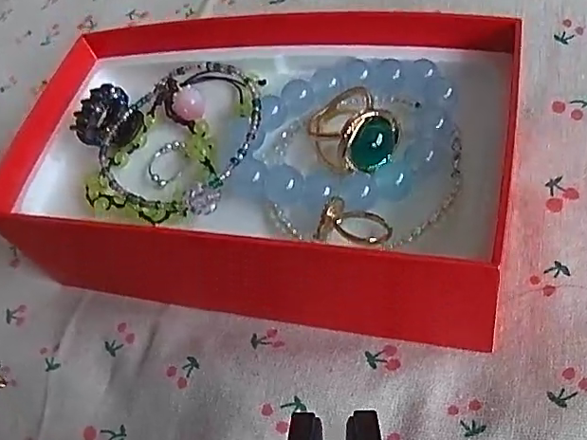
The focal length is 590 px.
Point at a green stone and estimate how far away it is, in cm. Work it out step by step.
Location: (372, 145)
Endpoints: (359, 171), (387, 116)
Size in the image = √((387 − 359)² + (171 − 116)²) = 62 px
Real size ≈ 1.8 cm
Depth = focal length × real size / size in the image = 590 × 1.8 / 62 = 17.1 cm
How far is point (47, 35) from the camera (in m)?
0.313
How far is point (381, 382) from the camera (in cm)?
17.9
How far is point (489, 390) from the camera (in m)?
0.171
